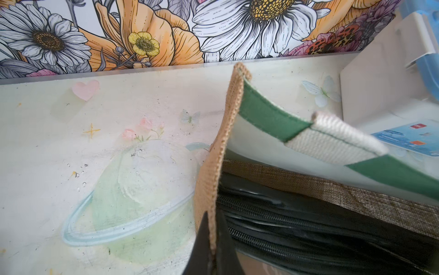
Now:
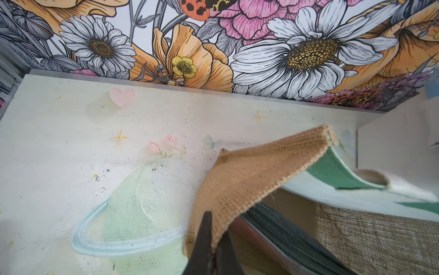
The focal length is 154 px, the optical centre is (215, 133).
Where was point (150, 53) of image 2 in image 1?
[102, 35]
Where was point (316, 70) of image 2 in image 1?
[285, 17]
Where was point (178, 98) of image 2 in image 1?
[146, 80]
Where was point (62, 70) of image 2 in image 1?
[18, 76]
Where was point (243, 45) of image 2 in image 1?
[198, 3]
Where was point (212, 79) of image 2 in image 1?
[178, 52]
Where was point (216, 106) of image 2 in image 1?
[188, 80]
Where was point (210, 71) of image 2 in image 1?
[173, 43]
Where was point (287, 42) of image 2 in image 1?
out of view
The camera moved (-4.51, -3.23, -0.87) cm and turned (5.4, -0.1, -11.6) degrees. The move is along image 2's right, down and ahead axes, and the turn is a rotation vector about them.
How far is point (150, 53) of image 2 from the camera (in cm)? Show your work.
Same point in image 1: (102, 35)
Lens distortion: small, but non-square pixels can throw off triangulation
Depth by eye ~ 33.2 cm
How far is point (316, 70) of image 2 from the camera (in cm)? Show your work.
Same point in image 1: (285, 17)
Lens distortion: small, but non-square pixels can throw off triangulation
Depth by eye ~ 38.3 cm
